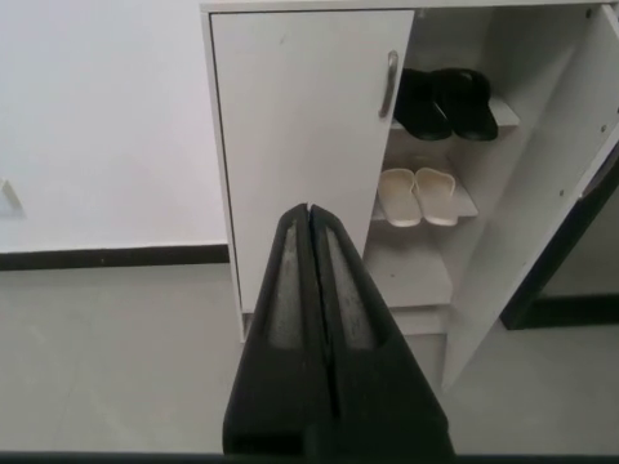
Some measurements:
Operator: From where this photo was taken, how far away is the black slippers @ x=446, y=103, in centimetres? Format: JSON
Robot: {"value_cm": 84.3}
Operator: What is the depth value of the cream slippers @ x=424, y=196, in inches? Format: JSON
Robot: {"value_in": 39.4}
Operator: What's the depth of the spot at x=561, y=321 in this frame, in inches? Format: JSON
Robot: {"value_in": 49.1}
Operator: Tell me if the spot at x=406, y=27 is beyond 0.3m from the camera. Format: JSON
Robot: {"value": true}
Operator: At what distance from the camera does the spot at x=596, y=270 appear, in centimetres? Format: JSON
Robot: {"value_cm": 107.8}
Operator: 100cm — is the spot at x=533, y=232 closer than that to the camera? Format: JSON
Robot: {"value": true}
